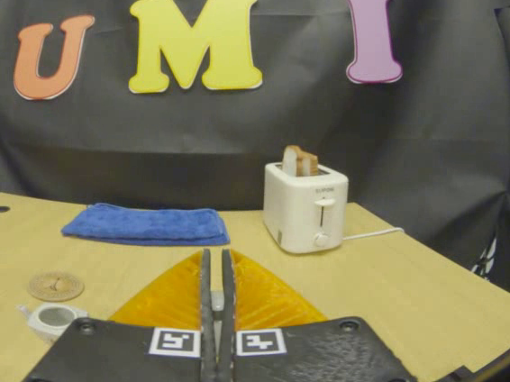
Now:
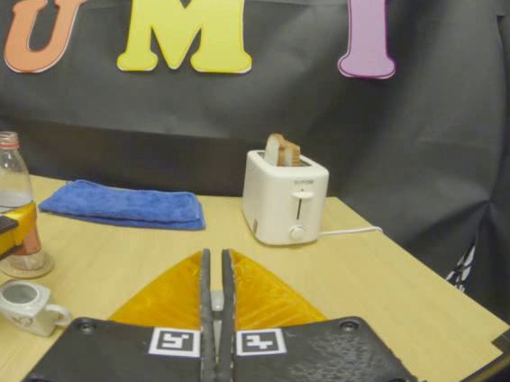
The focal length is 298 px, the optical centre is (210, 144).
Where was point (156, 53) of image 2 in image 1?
[167, 74]
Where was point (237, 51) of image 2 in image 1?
[247, 67]
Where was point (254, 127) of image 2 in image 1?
[270, 140]
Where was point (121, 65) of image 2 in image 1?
[133, 87]
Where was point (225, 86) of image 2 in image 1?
[238, 102]
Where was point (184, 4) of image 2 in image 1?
[190, 23]
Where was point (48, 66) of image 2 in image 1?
[59, 92]
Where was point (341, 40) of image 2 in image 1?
[346, 47]
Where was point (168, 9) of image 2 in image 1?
[175, 29]
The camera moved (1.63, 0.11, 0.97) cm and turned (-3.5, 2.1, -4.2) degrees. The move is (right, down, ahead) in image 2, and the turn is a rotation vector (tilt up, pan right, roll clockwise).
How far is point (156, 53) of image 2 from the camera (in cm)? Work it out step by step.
In image 1: (167, 74)
Lens distortion: too large to triangulate
Depth by eye ≈ 74.3 cm
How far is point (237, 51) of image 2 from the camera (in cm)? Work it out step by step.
In image 1: (247, 67)
Lens distortion: too large to triangulate
Depth by eye ≈ 69.0 cm
